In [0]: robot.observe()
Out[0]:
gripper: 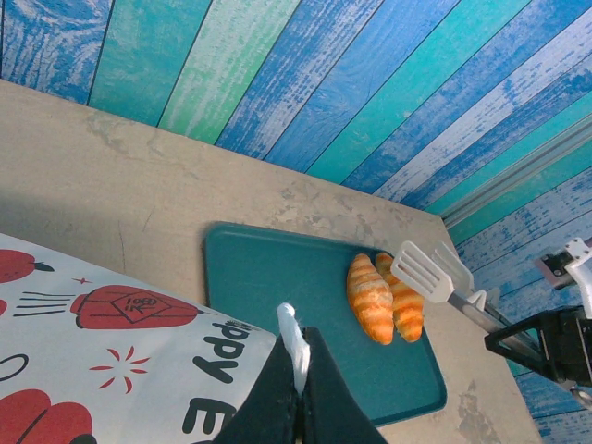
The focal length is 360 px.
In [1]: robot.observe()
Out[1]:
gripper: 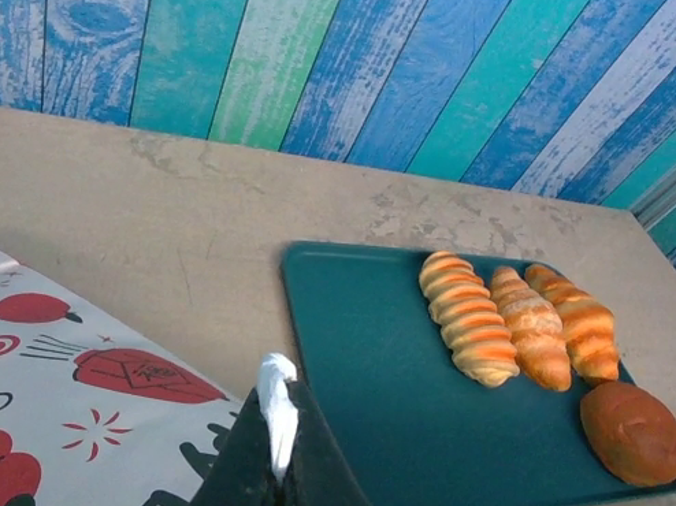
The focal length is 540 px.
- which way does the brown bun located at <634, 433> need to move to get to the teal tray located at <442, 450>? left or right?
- Left
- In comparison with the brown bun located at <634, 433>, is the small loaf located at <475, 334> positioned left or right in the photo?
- Left
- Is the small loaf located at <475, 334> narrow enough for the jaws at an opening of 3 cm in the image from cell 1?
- Nope
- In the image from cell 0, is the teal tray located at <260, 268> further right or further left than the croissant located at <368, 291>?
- Left
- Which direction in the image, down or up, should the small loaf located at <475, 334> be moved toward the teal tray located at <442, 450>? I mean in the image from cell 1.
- Down
